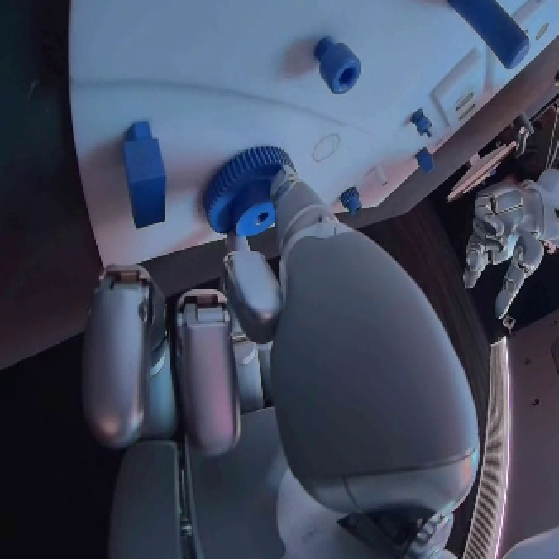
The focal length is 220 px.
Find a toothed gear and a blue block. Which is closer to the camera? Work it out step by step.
Toothed gear: at (247, 191), depth: about 11.9 cm
Blue block: at (144, 174), depth: about 5.7 cm
Compare the depths: 5.7 < 11.9
Closer: blue block
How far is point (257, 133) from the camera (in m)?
0.103
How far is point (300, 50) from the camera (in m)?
0.064
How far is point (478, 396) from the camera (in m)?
1.400
